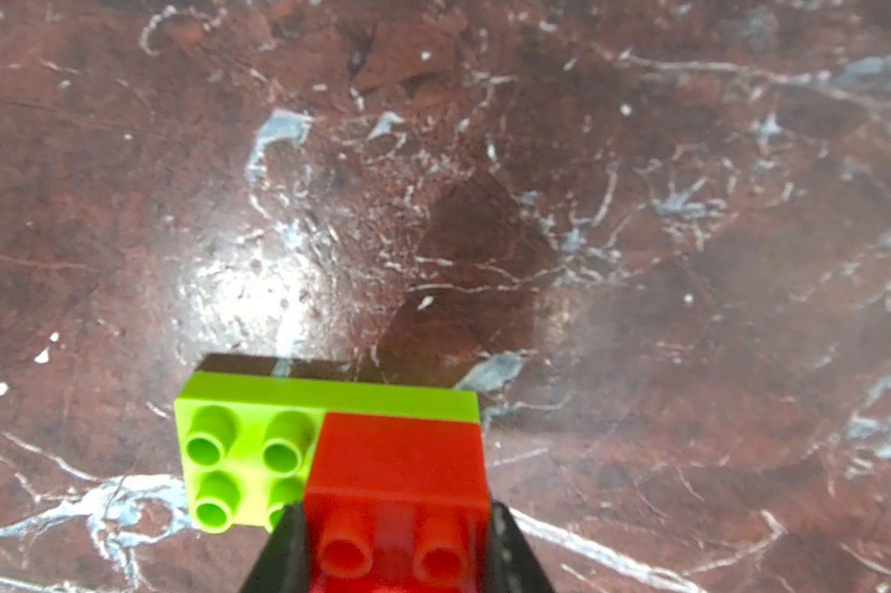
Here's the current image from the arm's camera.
- How far is the lime-green brick at (250, 420) from the end of the gripper fingers?
- Approximately 35 mm.
